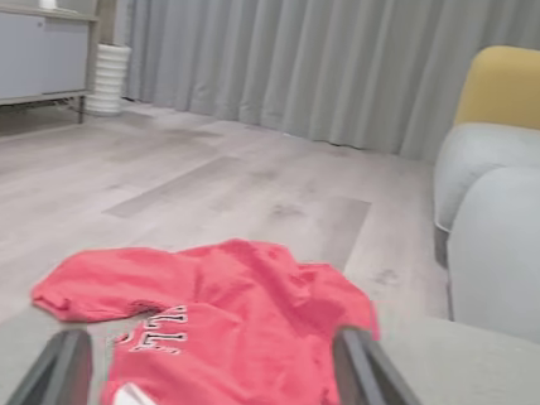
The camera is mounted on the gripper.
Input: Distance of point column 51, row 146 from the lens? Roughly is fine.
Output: It's 2.5 metres away.
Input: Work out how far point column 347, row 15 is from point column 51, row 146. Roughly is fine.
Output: Somewhere around 2.0 metres.
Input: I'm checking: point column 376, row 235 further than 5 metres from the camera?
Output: No
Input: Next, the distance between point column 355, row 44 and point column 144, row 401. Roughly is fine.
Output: Somewhere around 3.7 metres.
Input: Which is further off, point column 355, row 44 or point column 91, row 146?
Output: Point column 355, row 44 is further.
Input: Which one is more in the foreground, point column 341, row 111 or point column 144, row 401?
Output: Point column 144, row 401 is closer.
